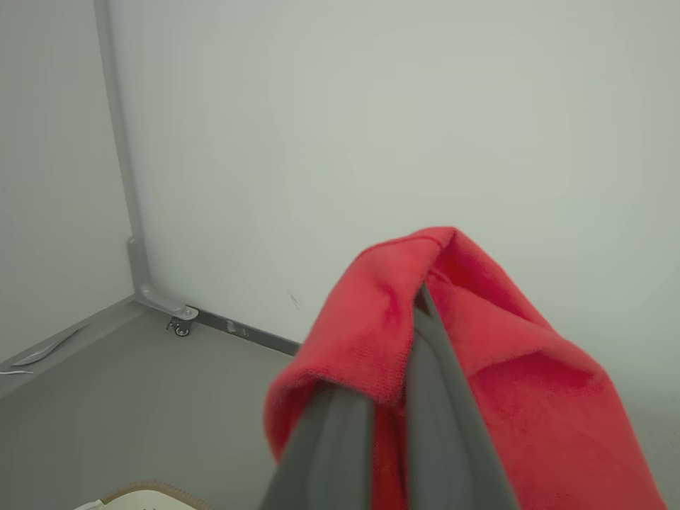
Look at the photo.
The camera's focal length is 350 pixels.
### Could you estimate how far point (129, 282) is from the camera in centimeters?
98 centimeters.

### I want the depth gap: how far behind point (654, 227) is point (66, 32) in centimeters?
24 centimeters.

### Seen from the camera, which is farther off, point (579, 25) or point (59, 134)?
Point (59, 134).

### I need the actual distance from point (129, 282) to point (654, 227), not the on-screen one. I need it in centimeters.
115 centimeters.

### What's the distance from my viewpoint to point (221, 427) in centimeters?
73 centimeters.

